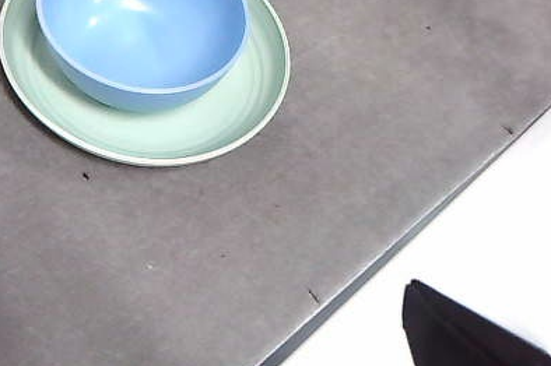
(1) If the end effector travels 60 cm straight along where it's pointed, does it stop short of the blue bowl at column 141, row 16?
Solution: No.
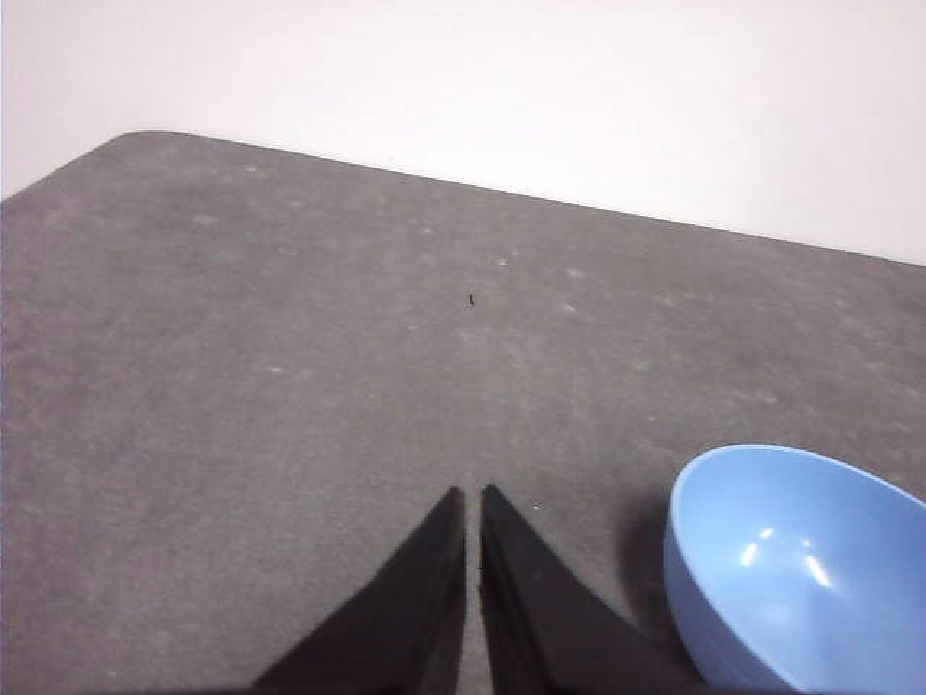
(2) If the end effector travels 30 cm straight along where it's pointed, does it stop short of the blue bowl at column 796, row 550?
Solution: No.
